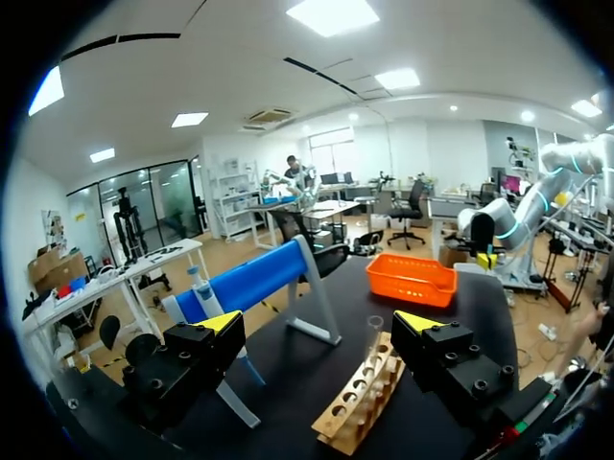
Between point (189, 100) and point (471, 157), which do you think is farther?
point (471, 157)

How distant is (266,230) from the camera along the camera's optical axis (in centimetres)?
468.7

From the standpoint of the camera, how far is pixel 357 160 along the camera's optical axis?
512.2cm

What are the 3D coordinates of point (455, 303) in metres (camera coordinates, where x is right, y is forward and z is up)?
(0.434, 0.512, -0.199)

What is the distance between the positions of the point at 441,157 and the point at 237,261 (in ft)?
15.982

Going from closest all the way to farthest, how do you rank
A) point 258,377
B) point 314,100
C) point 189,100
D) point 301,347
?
point 258,377 → point 301,347 → point 189,100 → point 314,100

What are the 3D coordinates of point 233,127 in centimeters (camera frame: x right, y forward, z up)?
(-192.8, 390.4, 259.5)

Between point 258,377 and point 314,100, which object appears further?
point 314,100

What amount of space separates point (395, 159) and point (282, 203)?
314.0cm

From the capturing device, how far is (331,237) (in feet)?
9.529

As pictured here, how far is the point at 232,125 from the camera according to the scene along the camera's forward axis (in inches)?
146.15

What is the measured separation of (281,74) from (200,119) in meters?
1.831

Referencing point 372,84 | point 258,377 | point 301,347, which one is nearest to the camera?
point 258,377

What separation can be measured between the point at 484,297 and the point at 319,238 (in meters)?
2.329

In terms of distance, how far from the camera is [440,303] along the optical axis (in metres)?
0.511

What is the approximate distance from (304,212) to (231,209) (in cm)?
276.8

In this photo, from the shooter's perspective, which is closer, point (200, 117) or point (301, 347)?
point (301, 347)

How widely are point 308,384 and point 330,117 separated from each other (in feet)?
15.864

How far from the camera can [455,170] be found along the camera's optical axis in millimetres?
3777

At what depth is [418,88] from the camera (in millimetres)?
2417

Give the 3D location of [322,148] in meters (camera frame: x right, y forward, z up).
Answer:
(0.167, 5.549, 2.702)

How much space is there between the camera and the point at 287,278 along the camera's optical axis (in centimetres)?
37.8

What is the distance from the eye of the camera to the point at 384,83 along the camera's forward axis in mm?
2376
